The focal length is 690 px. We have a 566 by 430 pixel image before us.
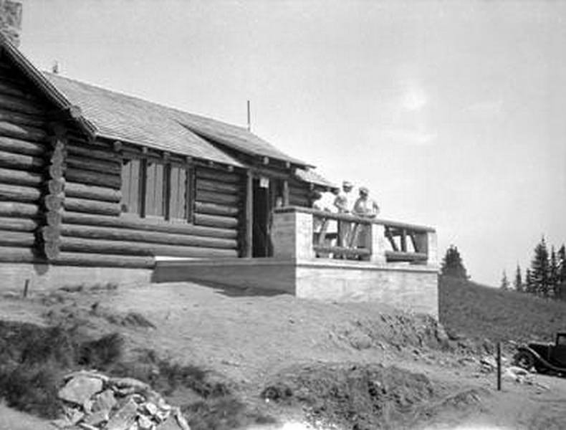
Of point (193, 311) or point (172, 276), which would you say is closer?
point (193, 311)

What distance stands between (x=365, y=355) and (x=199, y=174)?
8.62 meters

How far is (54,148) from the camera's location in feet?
52.6

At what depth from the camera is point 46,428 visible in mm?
7559

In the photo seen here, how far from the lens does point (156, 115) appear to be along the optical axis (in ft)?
72.0

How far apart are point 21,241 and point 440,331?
10543mm

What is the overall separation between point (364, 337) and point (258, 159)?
843 centimetres

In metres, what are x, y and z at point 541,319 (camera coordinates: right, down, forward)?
(12.74, 5.18, 33.94)

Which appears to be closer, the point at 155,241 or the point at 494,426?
the point at 494,426

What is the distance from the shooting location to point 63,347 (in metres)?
9.50

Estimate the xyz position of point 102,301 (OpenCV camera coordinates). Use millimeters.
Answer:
(-3683, 1757, 14008)

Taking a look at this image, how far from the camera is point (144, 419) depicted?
828 cm

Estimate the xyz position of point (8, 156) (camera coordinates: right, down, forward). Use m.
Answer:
(-6.13, -1.31, 15.39)

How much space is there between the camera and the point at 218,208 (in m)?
20.4

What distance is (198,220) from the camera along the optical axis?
1988 cm

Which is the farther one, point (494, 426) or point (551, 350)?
point (551, 350)

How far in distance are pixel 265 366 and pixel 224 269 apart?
263 inches

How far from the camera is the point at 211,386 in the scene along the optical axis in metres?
9.45

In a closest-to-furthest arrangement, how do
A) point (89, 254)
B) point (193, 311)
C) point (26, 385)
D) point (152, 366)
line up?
point (26, 385) → point (152, 366) → point (193, 311) → point (89, 254)

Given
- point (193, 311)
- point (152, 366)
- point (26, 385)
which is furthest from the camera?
point (193, 311)

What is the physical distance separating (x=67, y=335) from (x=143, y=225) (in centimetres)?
838

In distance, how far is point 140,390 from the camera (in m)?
8.73

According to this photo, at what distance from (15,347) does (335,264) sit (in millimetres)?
8862
